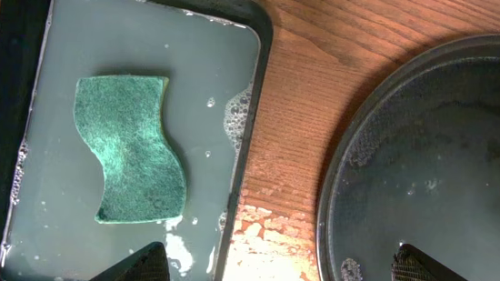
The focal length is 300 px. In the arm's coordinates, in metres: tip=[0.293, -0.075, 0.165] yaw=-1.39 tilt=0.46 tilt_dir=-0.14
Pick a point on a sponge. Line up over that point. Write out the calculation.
Sponge: at (129, 147)
Where the gripper would land: (249, 187)
Error right in the picture ≈ -0.093 m
Error up in the picture ≈ 0.036 m
Picture right, in the arm's axes = (cos(yaw), sin(yaw)) = (cos(-1.39), sin(-1.39)) = (0.180, -0.984)
Picture up, in the arm's axes = (-sin(yaw), cos(yaw)) = (0.984, 0.180)
Move = error right * picture right + error up * picture up = -0.093 * (0.180, -0.984) + 0.036 * (0.984, 0.180) = (0.019, 0.098) m
Goal = tip + move = (0.293, -0.075) + (0.019, 0.098) = (0.312, 0.023) m
Distance to move = sqrt(0.019^2 + 0.098^2) = 0.100 m
Lined up before the move (within 0.02 m)? 0.100 >= 0.02, so no
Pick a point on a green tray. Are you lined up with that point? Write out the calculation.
Green tray: at (260, 36)
Where the gripper would land: (249, 187)
Error right in the picture ≈ 0.006 m
Error up in the picture ≈ 0.135 m
Picture right, in the arm's axes = (cos(yaw), sin(yaw)) = (cos(-1.39), sin(-1.39)) = (0.180, -0.984)
Picture up, in the arm's axes = (-sin(yaw), cos(yaw)) = (0.984, 0.180)
Move = error right * picture right + error up * picture up = 0.006 * (0.180, -0.984) + 0.135 * (0.984, 0.180) = (0.134, 0.018) m
Goal = tip + move = (0.293, -0.075) + (0.134, 0.018) = (0.427, -0.057) m
Distance to move = sqrt(0.134^2 + 0.018^2) = 0.135 m
Lined up (within 0.02 m)? 0.135 >= 0.02, so no
